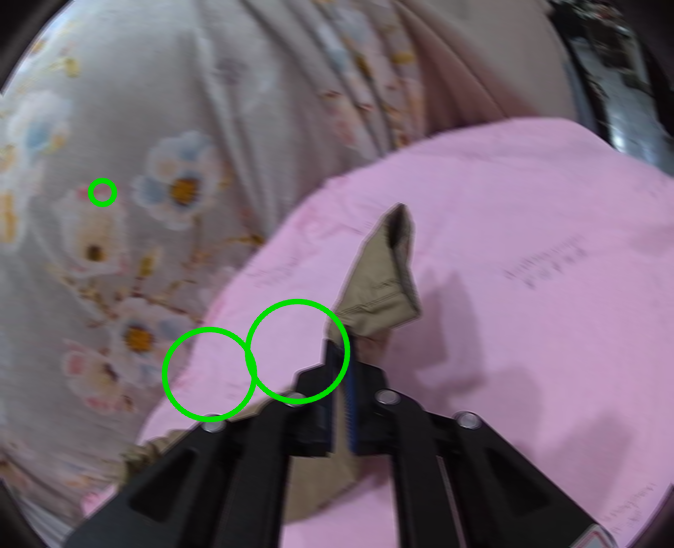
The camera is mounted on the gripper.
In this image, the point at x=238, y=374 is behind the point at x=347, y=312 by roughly 19.3 cm.
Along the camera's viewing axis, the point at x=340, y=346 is 11.7 cm out.
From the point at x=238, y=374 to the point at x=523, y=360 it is 31.6 cm.
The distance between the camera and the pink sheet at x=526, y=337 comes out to 13.4 cm.
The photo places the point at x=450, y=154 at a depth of 31.2 cm.
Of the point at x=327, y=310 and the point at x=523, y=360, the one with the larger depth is the point at x=327, y=310.
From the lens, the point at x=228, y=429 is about 6.4 cm away.
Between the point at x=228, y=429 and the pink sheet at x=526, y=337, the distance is 17.0 cm.
